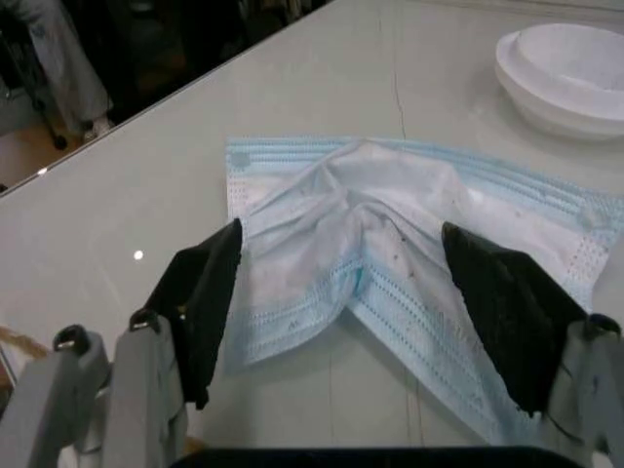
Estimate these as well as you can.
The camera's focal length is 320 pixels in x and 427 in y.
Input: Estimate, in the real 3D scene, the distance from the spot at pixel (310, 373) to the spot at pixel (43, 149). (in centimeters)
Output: The spot at pixel (310, 373) and the spot at pixel (43, 149) sit about 216.4 cm from each other.
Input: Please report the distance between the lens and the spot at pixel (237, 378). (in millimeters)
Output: Looking through the camera, the spot at pixel (237, 378) is about 107 mm away.
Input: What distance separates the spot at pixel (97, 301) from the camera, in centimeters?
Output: From the viewpoint of this photo, the spot at pixel (97, 301) is 12.3 cm away.
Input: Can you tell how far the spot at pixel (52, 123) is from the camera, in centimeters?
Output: In this image, the depth of the spot at pixel (52, 123) is roughly 174.5 cm.
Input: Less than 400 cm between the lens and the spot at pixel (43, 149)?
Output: yep
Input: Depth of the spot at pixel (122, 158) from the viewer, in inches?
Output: In camera coordinates, the spot at pixel (122, 158) has a depth of 7.1 in.
